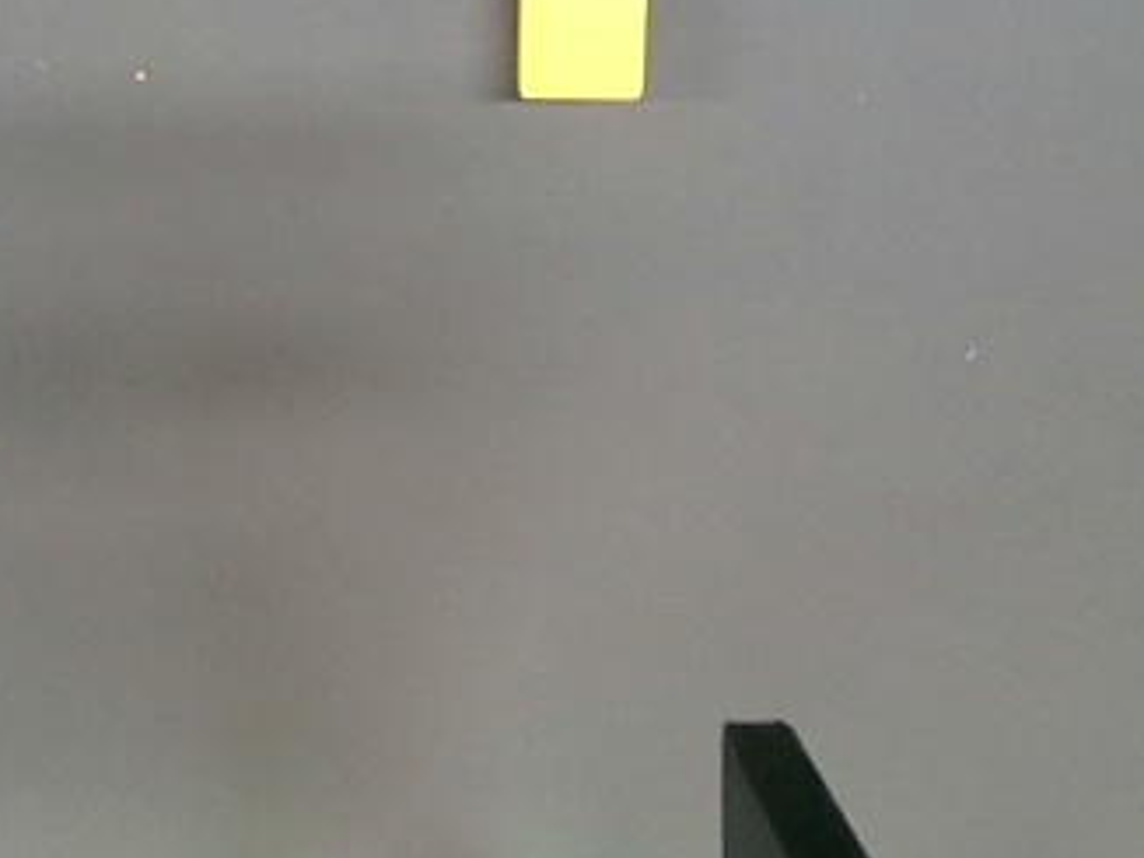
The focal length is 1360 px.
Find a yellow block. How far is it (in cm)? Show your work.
Pixel: (582, 22)
Endpoints: (519, 35), (645, 35)
Apparent span = 645 − 519 = 126 px
Actual span ≈ 5.1 cm
Depth = focal length × actual span ÷ apparent span = 1360 × 5.1 ÷ 126 = 55.0 cm
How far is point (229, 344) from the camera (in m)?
0.628
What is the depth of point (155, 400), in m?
0.637
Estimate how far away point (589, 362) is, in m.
0.619
